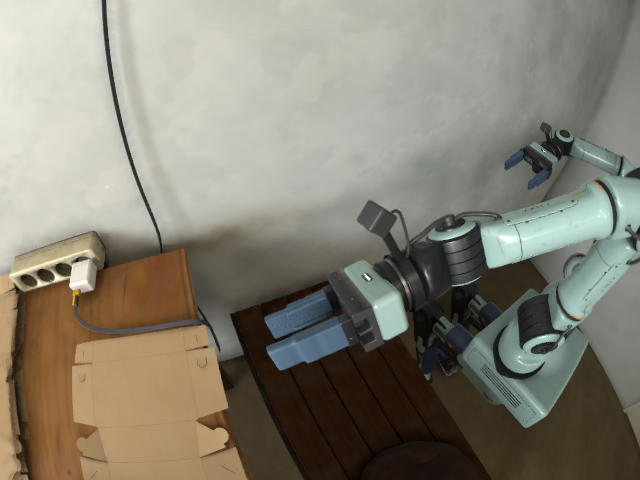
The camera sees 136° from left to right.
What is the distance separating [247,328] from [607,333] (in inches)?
89.75

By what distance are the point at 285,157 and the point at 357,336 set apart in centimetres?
31.6

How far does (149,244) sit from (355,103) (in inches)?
17.57

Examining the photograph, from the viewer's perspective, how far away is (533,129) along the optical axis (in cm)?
72.0

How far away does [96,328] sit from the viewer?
0.924 ft

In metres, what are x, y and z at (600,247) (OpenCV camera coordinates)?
(0.405, 0.011, 0.236)

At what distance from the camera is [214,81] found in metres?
0.29

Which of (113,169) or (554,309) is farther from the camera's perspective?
(554,309)

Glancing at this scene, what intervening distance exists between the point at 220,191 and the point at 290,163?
0.424 ft

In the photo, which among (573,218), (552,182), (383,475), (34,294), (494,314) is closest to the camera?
(573,218)

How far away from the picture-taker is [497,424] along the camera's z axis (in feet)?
2.82

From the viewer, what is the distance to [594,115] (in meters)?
0.90

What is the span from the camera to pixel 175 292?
1.197 ft

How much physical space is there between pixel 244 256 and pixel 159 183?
0.26 metres

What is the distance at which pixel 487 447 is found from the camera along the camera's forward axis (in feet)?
2.58

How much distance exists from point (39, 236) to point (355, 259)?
79.3 cm

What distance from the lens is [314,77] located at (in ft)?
1.14

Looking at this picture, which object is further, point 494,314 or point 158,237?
point 494,314

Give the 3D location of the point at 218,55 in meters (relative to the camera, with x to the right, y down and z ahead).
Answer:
(-0.129, -0.234, 0.268)

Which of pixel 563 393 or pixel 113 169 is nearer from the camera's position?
pixel 113 169

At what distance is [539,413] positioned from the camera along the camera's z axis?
380 mm

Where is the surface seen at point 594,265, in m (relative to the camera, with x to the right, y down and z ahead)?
(0.407, 0.038, 0.248)

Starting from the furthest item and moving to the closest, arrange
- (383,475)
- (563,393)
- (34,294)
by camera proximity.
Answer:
(563,393)
(383,475)
(34,294)
